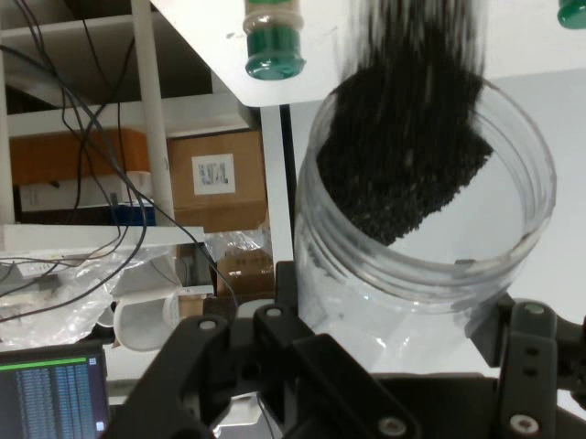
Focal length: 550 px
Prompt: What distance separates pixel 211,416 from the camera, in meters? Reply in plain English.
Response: 0.13 m or so.

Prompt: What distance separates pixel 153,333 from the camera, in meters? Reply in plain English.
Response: 2.22 m or so.

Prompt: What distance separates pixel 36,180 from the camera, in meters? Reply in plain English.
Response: 1.23 m or so.

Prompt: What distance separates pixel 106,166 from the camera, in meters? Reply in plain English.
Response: 1.19 m or so.

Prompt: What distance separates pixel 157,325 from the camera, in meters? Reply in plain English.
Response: 2.23 m or so.

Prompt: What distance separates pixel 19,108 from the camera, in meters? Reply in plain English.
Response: 1.57 m or so.

